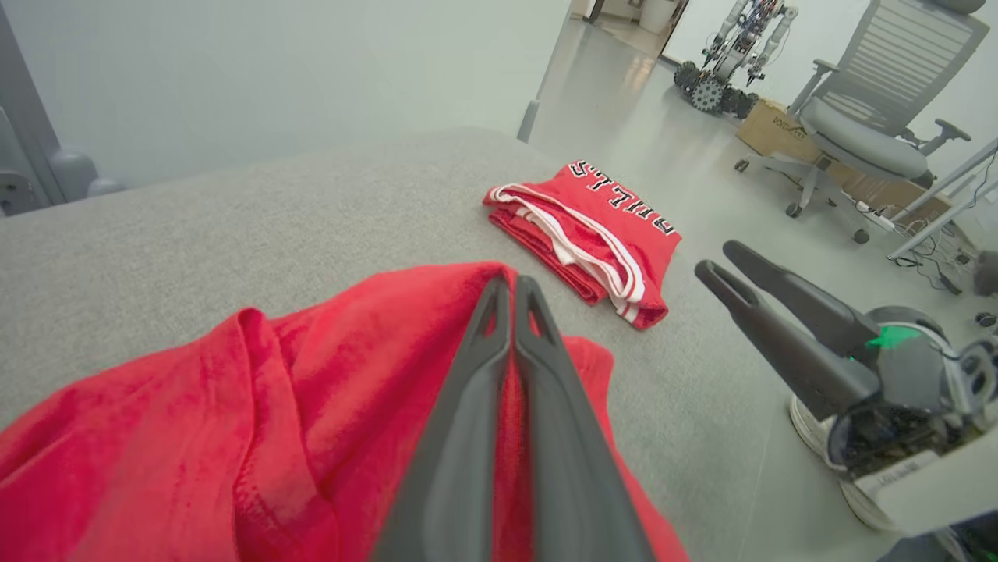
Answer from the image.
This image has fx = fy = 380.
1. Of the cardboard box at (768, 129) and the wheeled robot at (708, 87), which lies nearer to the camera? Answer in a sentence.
I'd say the cardboard box.
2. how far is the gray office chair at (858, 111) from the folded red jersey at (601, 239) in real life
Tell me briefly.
Around 225.2 cm.
